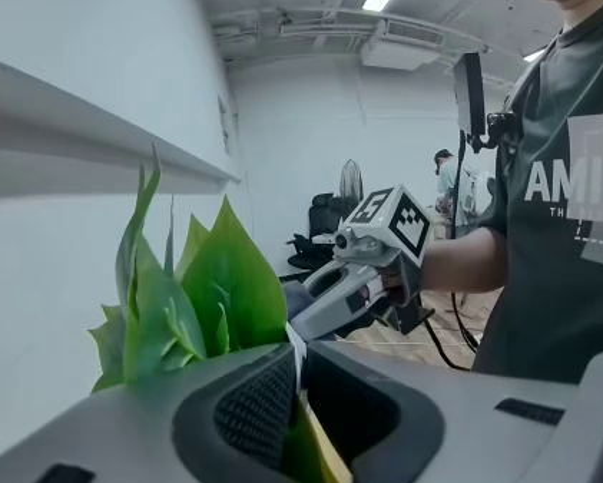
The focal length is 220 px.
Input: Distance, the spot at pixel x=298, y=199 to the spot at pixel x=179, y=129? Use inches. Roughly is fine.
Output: 76 inches.
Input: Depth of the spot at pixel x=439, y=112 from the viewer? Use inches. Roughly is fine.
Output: 100 inches.
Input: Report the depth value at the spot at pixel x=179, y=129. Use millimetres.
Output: 767 millimetres.
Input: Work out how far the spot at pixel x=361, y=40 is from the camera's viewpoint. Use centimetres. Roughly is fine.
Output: 213 centimetres.
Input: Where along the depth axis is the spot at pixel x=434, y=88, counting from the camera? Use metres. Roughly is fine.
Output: 2.47 metres.
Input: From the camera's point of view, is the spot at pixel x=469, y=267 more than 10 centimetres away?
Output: Yep.
